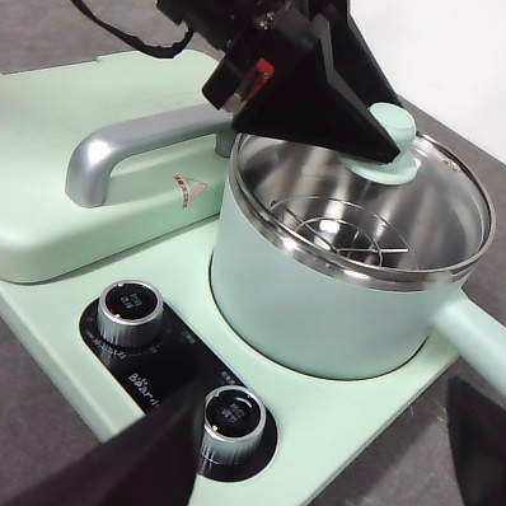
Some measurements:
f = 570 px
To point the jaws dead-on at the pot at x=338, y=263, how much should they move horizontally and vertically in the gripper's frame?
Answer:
0.006 metres to the right / 0.029 metres down
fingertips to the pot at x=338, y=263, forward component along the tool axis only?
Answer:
0.154 metres
